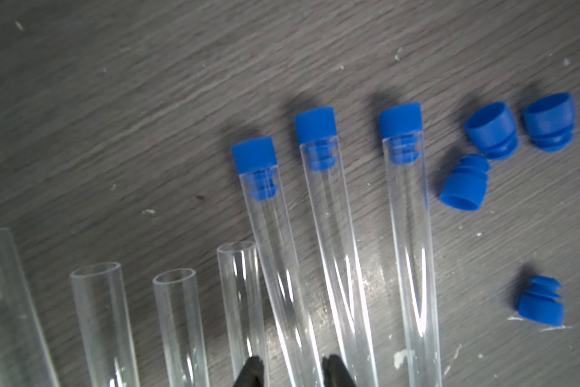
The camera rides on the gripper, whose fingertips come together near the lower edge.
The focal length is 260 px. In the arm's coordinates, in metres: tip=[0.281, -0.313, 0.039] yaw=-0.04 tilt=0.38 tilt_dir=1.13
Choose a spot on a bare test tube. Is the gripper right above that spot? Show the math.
Bare test tube: pixel (98, 291)
Where the gripper would land: (277, 338)
Error right in the image: about -0.070 m
Error up in the image: about 0.026 m
Image right, in the arm's axes = (cos(yaw), sin(yaw)) = (cos(-0.04), sin(-0.04)) = (0.999, -0.040)
Image up, in the arm's axes = (-sin(yaw), cos(yaw)) = (0.040, 0.999)
Move = error right * image right + error up * image up = -0.070 * (0.999, -0.040) + 0.026 * (0.040, 0.999) = (-0.069, 0.029) m
Target = tip + move = (0.281, -0.313) + (-0.069, 0.029) = (0.212, -0.284) m
Length of the move = sqrt((-0.069)^2 + 0.029^2) = 0.075 m
Lined up (within 0.02 m)? 0.075 >= 0.02, so no
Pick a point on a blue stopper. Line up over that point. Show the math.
Blue stopper: pixel (465, 189)
Where the gripper would land: (277, 338)
Error right in the image: about 0.076 m
Error up in the image: about 0.062 m
Image right, in the arm's axes = (cos(yaw), sin(yaw)) = (cos(-0.04), sin(-0.04)) = (0.999, -0.040)
Image up, in the arm's axes = (-sin(yaw), cos(yaw)) = (0.040, 0.999)
Move = error right * image right + error up * image up = 0.076 * (0.999, -0.040) + 0.062 * (0.040, 0.999) = (0.078, 0.059) m
Target = tip + move = (0.281, -0.313) + (0.078, 0.059) = (0.359, -0.254) m
Length of the move = sqrt(0.078^2 + 0.059^2) = 0.098 m
Lined up before moving (within 0.02 m)? 0.098 >= 0.02, so no
